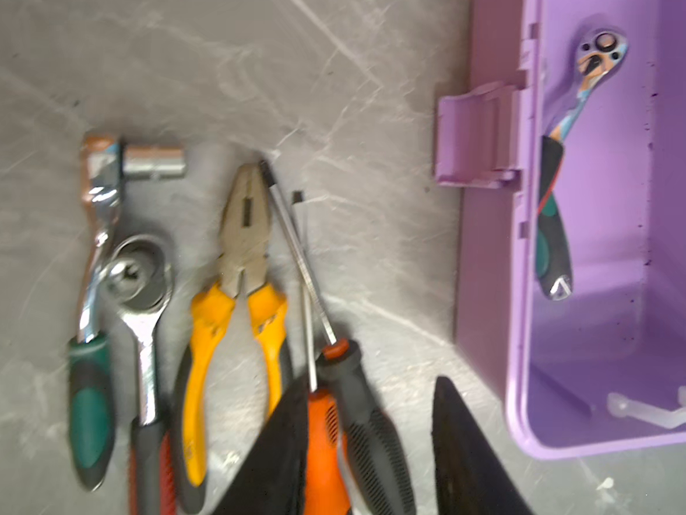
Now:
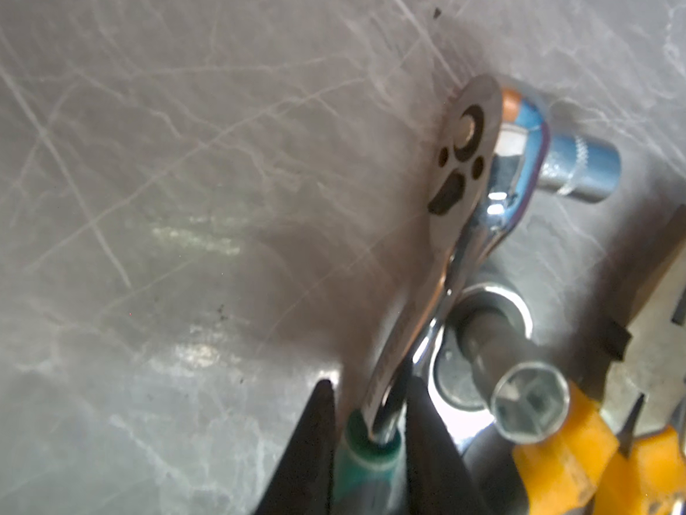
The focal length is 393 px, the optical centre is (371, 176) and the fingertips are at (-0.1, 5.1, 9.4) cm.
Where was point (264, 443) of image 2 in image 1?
[39, 376]
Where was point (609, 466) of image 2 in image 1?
[230, 314]
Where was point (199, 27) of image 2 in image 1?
out of view
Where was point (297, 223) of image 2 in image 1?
[23, 238]
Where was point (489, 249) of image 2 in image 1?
[117, 220]
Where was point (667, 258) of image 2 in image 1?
[231, 194]
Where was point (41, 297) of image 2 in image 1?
out of view
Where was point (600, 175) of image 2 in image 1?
[170, 162]
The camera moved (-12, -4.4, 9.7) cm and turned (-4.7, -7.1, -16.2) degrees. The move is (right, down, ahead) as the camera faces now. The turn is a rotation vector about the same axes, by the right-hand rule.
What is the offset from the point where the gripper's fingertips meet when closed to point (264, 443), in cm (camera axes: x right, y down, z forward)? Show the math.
Same point in image 1: (39, 376)
Lens distortion: small
With the camera's turn undone = (39, 376) rotated by (4.7, 7.1, 16.2) degrees = (90, 240)
Disparity in y = 240 - 443 = -203 px
Pixels from centre = 240 - 176 = 64 px
Depth = (focal length * move down - pixels from centre * move ahead) / disparity = (393 * (-4.4) - 64 * 9.7) / (-203) = (-1729.2 - 620.8) / (-203) = -2350 / (-203) = 11.6 cm
Right of the camera: about -3.2 cm
Down from the camera: about 7.4 cm
Offset = (right, down, depth) - fingertips = (-3.2, 7.4, 11.6) - (-0.1, 5.1, 9.4) = (-3.1, 2.3, 2.2) cm
Between the fingers? no
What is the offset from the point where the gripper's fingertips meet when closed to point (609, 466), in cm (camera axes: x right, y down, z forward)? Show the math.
Same point in image 1: (230, 314)
Lens distortion: small
With the camera's turn undone = (230, 314) rotated by (4.7, 7.1, 16.2) degrees = (258, 239)
Disparity in x = 258 - 609 = -351 px
Pixels from centre = 258 - 371 = -113 px
Depth = (focal length * move right - pixels from centre * move ahead) / disparity = (393 * (-12) - (-113) * 9.7) / (-351) = (-4716 - (-1096.1)) / (-351) = -3619.9 / (-351) = 10.3 cm
Right of the camera: about 6.3 cm
Down from the camera: about 7.1 cm
Offset = (right, down, depth) - fingertips = (6.3, 7.1, 10.3) - (-0.1, 5.1, 9.4) = (6.4, 2.0, 0.9) cm
Between the fingers? no
